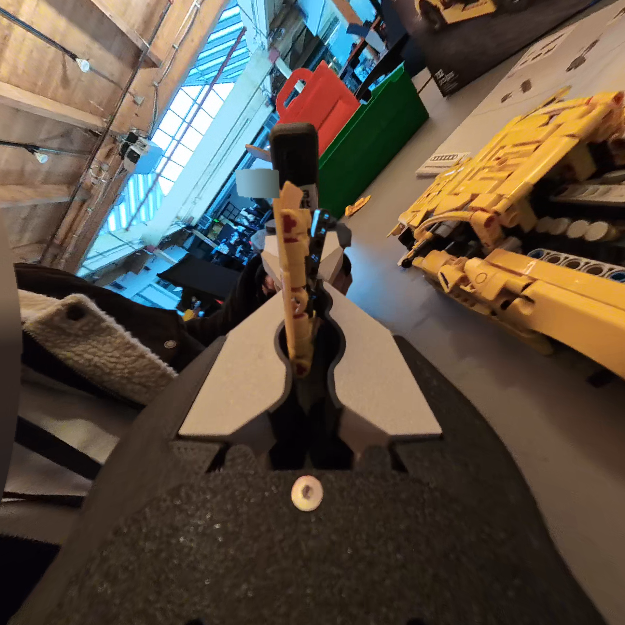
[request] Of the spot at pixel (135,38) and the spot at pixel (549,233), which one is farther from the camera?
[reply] The spot at pixel (135,38)
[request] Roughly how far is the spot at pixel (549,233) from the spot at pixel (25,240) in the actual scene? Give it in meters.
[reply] 6.005m
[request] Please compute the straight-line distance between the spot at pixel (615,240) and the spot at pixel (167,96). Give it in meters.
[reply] 5.638m
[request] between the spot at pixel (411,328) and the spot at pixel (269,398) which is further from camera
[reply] The spot at pixel (411,328)
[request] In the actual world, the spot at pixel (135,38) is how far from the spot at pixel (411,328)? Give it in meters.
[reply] 5.031m
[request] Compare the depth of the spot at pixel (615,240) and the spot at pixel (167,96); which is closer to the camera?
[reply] The spot at pixel (615,240)
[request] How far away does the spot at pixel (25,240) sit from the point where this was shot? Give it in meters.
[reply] 3.987m
